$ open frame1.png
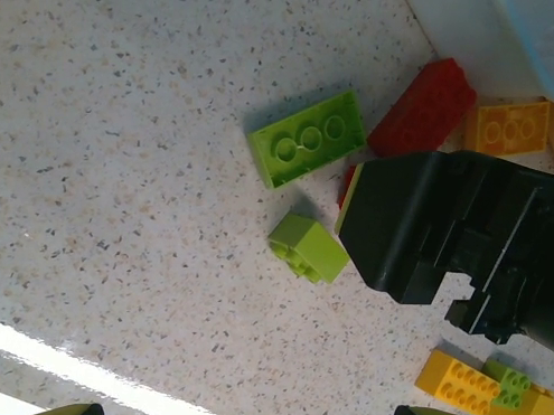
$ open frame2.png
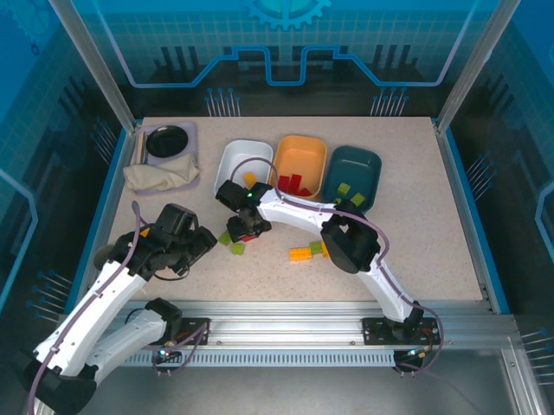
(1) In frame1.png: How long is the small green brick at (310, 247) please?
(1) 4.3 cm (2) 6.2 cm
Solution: (1) 4.3 cm
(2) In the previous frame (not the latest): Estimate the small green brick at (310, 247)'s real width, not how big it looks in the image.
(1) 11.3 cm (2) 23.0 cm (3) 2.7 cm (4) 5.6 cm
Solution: (3) 2.7 cm
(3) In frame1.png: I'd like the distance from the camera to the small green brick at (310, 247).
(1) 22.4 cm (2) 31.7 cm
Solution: (1) 22.4 cm
